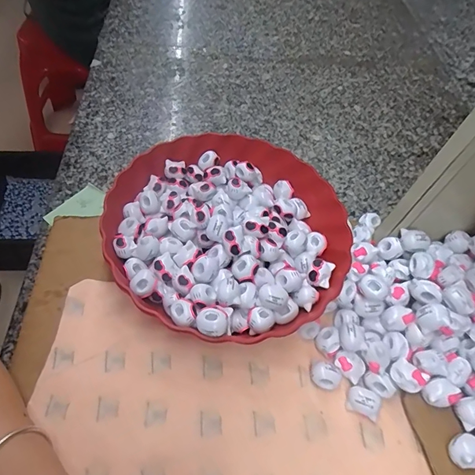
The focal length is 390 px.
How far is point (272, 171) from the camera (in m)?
0.37
